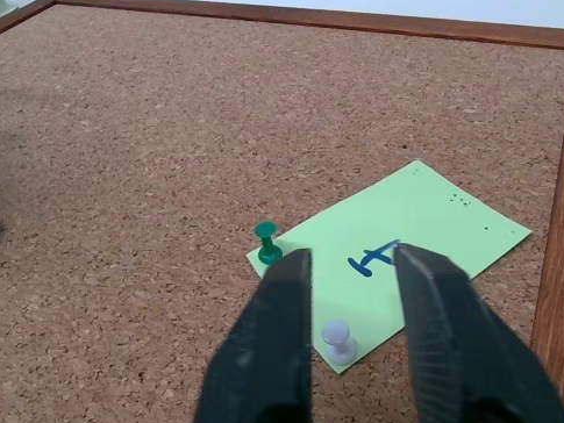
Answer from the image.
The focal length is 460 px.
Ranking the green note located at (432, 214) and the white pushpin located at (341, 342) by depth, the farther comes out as the green note.
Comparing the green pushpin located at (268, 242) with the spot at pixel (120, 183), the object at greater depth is the spot at pixel (120, 183).
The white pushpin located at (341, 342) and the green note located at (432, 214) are 2.4 inches apart.
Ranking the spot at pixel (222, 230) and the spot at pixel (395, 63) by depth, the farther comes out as the spot at pixel (395, 63).
